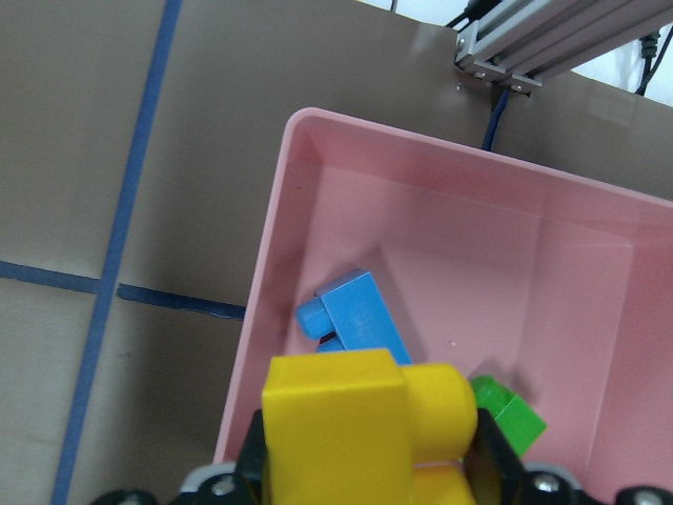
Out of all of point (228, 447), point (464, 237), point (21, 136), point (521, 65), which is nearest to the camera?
point (228, 447)

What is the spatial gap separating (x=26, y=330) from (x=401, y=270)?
26.0 cm

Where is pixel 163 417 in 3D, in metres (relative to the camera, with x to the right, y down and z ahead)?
(-0.123, 0.113, 0.340)

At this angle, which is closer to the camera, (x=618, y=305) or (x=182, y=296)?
(x=182, y=296)

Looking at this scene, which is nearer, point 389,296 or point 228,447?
point 228,447

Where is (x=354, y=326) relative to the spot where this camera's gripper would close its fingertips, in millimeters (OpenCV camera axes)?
(-2, -9, 167)

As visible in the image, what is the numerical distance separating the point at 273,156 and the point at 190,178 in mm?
59

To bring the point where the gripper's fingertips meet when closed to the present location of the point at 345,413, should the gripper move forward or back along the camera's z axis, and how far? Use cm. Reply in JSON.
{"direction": "back", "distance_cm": 3.1}

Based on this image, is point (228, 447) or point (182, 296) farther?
point (182, 296)

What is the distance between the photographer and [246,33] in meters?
0.34

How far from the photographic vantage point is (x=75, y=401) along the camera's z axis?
12.93 inches

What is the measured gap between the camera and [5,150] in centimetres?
31.3

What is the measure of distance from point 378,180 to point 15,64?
9.90 inches

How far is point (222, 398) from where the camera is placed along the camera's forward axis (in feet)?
1.14

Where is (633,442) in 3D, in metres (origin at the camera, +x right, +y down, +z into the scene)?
(0.228, 0.145, 0.376)

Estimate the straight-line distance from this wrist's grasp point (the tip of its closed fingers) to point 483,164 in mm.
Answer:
178

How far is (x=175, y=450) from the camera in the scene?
34.2 centimetres

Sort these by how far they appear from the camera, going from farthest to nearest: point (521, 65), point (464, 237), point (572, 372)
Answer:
1. point (572, 372)
2. point (464, 237)
3. point (521, 65)

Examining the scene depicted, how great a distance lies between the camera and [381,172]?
341 mm

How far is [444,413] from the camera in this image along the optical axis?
13.7 centimetres

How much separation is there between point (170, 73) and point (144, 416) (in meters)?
0.24

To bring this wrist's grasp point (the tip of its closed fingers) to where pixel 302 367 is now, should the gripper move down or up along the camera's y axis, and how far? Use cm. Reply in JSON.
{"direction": "up", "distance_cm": 2.4}

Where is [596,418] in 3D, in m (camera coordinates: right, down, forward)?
(0.217, 0.138, 0.410)

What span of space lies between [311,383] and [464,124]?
0.30m

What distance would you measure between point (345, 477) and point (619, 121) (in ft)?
1.30

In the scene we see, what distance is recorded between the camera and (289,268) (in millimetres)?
349

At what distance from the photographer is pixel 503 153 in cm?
38.4
